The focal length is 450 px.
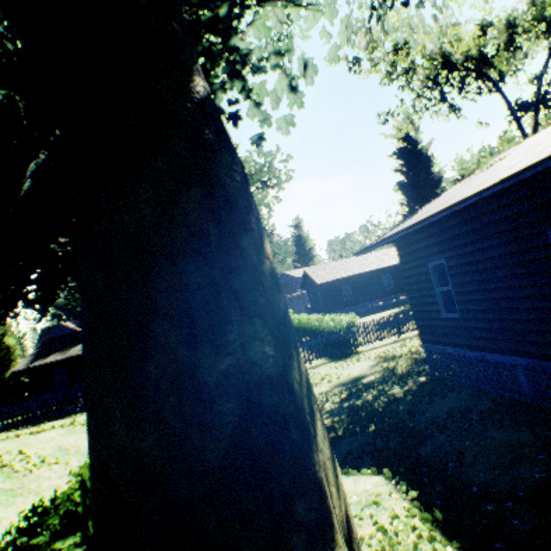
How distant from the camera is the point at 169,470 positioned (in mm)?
3336

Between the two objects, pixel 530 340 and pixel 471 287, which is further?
pixel 471 287

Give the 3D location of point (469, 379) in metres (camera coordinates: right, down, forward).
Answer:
(5.32, 2.88, 11.64)

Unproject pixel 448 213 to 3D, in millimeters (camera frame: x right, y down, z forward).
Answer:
(3341, -1191, 8210)

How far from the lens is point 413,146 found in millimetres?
46021

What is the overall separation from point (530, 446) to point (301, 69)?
10.5m

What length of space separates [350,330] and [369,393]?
9.48m

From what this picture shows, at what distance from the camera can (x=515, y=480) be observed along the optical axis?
6352 mm

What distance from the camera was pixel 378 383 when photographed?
14652 millimetres

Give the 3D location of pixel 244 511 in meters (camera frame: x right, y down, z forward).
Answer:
(-0.19, 1.56, 3.05)

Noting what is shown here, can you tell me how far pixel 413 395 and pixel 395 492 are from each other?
639 cm

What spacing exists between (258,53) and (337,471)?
9.95 m

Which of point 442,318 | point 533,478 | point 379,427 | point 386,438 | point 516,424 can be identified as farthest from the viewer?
point 442,318

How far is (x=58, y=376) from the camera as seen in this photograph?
154ft

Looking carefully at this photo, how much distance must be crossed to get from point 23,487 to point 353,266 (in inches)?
1699

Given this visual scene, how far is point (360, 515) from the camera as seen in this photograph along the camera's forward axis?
5.96 metres

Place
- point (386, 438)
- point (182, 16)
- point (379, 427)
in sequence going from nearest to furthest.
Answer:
point (182, 16)
point (386, 438)
point (379, 427)

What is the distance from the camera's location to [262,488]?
305cm

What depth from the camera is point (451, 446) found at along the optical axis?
8.23 m

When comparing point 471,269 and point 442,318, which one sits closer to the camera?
point 471,269

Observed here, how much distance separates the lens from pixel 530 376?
8.98 metres

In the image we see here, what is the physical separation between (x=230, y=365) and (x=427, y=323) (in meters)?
11.2

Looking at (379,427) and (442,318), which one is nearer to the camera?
(379,427)
